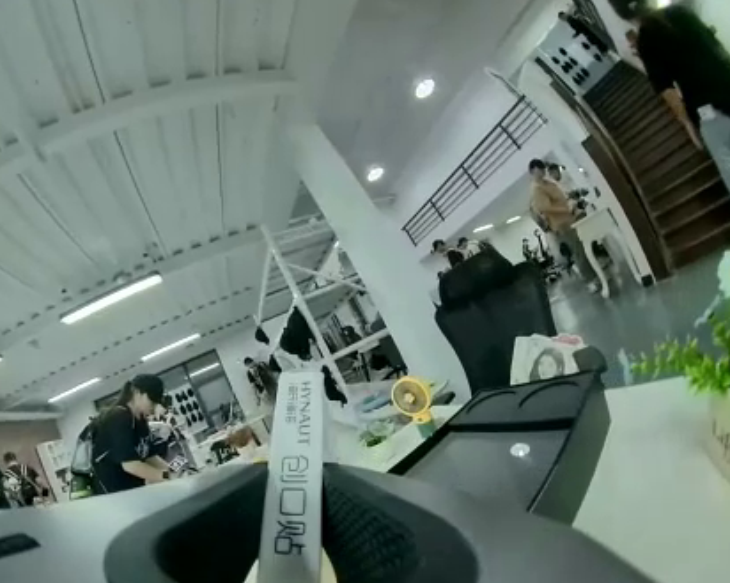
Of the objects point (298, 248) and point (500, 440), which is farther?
point (298, 248)

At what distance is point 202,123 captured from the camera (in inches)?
63.84

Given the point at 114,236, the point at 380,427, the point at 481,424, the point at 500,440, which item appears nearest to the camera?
the point at 500,440

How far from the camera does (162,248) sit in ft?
7.918

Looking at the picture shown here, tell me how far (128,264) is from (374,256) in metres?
2.639

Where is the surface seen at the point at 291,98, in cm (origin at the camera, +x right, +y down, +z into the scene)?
(-46.3, -144.6, 176.5)

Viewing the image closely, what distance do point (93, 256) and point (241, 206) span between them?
164.2 cm

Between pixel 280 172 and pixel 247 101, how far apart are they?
74.9cm

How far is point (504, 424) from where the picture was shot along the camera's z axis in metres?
0.312

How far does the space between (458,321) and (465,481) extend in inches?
41.65

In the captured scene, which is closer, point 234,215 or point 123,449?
point 123,449

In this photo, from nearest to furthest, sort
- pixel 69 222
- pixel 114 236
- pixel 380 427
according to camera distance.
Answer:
pixel 380 427
pixel 69 222
pixel 114 236

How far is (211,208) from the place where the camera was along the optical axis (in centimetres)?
243.4

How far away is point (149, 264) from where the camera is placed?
246.9 cm

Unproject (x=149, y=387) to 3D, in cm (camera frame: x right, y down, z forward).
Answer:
(-121.4, 52.3, 114.0)

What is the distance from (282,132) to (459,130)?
617.6 centimetres

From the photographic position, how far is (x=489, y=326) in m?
1.175

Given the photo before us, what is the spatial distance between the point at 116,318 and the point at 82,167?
8.492 feet

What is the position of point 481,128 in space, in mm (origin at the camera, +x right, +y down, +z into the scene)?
(2901, -3929, 6172)

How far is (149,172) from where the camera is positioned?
5.359ft

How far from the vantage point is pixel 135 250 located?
84.62 inches

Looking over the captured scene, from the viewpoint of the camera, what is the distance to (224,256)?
298.8 centimetres

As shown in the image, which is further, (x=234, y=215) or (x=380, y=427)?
(x=234, y=215)
